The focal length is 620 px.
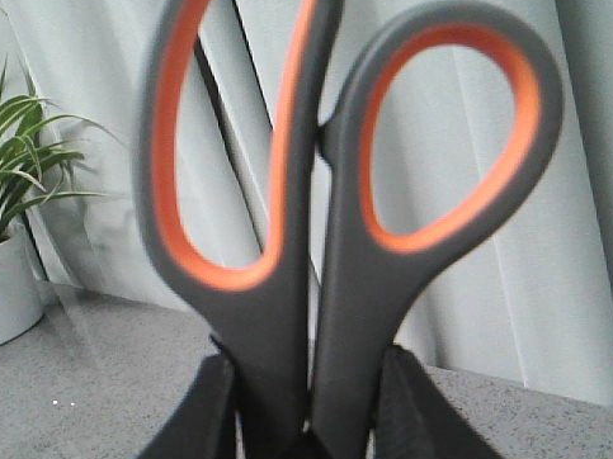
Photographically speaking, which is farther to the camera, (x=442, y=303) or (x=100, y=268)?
(x=100, y=268)

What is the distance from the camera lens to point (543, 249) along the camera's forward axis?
421mm

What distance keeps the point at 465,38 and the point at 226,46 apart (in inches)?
17.71

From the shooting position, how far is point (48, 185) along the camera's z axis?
2.745 feet

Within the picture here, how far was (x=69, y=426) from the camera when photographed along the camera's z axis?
1.962 ft

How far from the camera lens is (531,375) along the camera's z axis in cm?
47.5

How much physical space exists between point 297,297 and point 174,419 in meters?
0.03

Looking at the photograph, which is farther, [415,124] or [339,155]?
[415,124]

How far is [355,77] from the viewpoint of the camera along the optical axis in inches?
4.40

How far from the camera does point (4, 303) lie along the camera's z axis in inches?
32.60

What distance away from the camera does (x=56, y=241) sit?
956 millimetres

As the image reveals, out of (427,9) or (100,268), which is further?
(100,268)

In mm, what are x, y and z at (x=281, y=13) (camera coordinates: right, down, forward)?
(-20, -167, 482)

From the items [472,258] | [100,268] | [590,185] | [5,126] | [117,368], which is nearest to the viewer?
[590,185]

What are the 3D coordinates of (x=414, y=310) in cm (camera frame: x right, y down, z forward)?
(9.6, 7.2, 55.1)

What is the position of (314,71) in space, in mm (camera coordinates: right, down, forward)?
(1, -28, 110)

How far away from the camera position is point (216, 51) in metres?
0.54

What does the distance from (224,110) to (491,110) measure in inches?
11.01

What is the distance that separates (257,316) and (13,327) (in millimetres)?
839

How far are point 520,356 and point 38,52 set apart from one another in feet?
2.06

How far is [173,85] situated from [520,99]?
0.207 feet

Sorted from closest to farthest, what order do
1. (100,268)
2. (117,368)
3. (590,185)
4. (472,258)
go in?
1. (590,185)
2. (472,258)
3. (117,368)
4. (100,268)

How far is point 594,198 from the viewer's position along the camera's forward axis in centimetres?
41.6
